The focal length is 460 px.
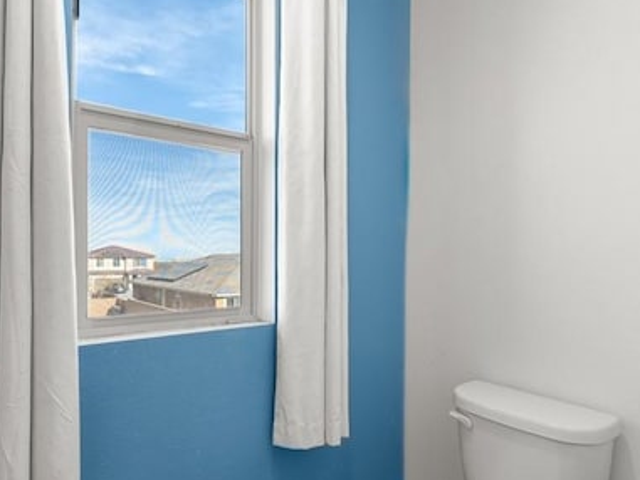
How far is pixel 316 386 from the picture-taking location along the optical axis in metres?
1.41

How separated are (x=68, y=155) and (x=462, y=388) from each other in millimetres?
1335

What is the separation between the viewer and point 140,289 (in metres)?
1.29

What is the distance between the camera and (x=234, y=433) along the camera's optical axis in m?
1.35

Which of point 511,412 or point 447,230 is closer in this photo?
point 511,412

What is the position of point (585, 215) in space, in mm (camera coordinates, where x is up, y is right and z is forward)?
(70, 786, 1416)

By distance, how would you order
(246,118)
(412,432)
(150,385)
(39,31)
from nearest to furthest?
(39,31)
(150,385)
(246,118)
(412,432)

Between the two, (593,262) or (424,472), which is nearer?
(593,262)

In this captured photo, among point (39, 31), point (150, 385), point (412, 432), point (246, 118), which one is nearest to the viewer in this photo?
point (39, 31)

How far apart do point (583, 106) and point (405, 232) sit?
0.73 meters

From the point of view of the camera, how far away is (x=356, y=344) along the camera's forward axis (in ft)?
5.54

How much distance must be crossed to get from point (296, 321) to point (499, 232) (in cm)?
76

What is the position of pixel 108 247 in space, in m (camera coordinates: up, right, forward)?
(-0.02, -0.58, 1.24)

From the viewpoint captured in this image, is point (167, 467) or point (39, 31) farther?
point (167, 467)

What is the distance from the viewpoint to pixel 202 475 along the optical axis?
1.27 metres

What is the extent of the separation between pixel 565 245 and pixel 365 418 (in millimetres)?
909

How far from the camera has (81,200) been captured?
1.18 m

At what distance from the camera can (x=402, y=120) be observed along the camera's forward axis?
6.15ft

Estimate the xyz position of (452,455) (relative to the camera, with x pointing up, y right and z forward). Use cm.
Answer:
(-79, 48, 169)

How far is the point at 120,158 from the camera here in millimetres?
1269

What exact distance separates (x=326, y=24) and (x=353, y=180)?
0.51 m

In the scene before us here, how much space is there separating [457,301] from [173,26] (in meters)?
1.31

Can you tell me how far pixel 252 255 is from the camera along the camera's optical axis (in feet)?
5.00
